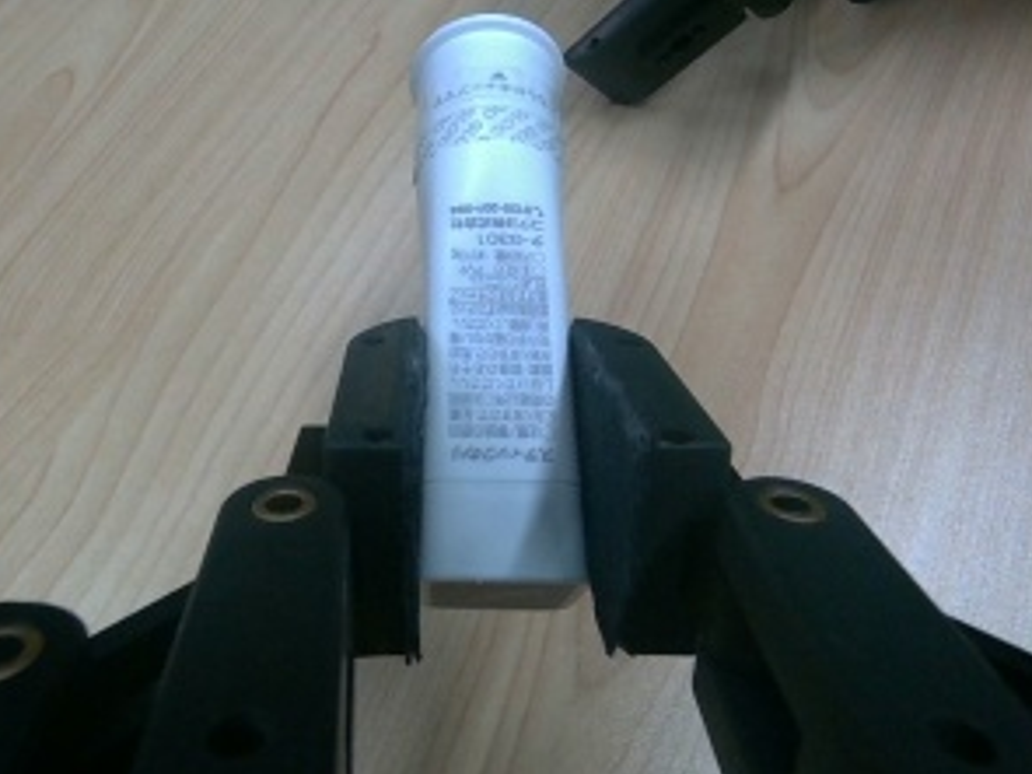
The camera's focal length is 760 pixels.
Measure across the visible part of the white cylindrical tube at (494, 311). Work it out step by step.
Actual size: about 1.9 cm
Edge pixels: (429, 313), (569, 310)
Size in pixels = sqrt((569 - 429)^2 + (313 - 310)^2) = 140 px
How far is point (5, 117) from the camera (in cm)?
24.2
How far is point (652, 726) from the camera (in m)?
0.135
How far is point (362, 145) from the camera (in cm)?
21.4
